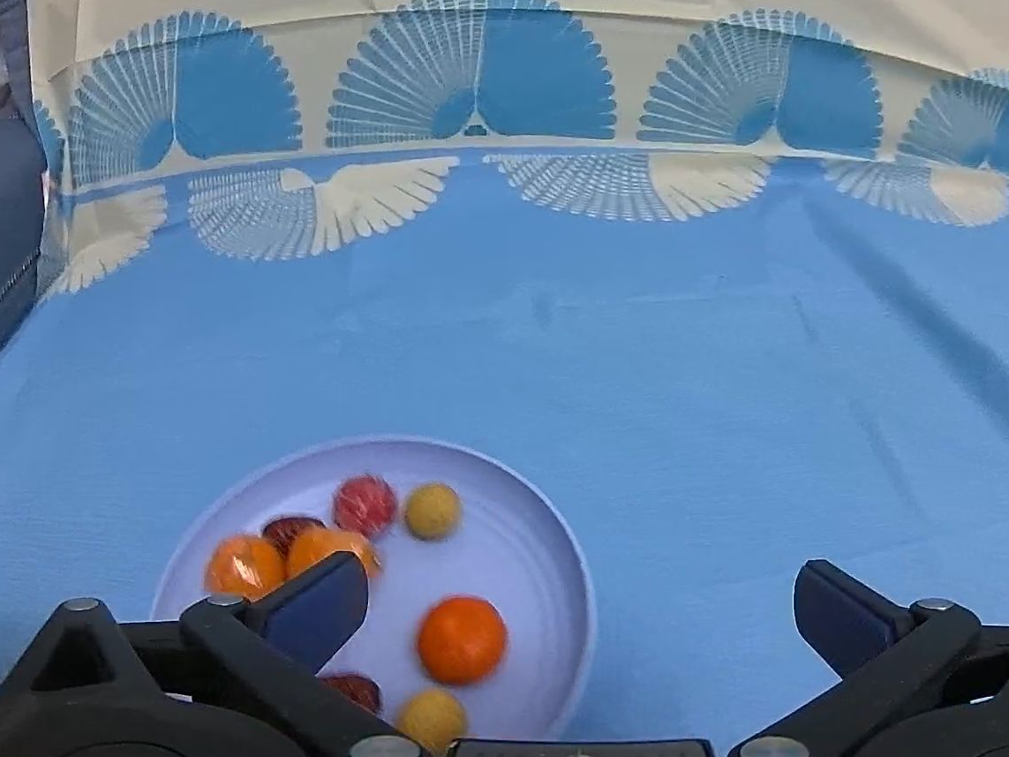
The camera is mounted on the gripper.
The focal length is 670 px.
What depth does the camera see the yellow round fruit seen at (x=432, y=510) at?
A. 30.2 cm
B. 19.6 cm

A.

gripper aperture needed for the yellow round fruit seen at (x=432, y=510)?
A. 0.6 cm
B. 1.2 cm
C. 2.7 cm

C.

